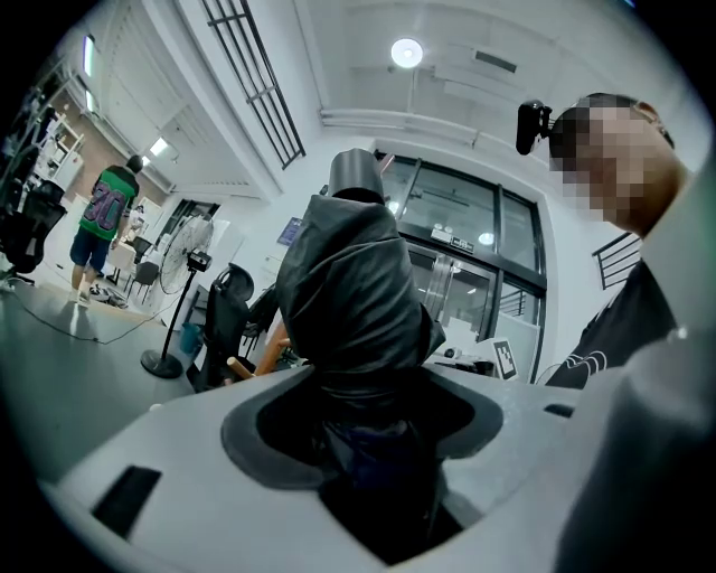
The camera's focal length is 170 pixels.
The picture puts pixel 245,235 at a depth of 2.25 meters.
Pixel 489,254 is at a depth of 1.98 meters.
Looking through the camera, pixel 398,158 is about 2.92 meters away.
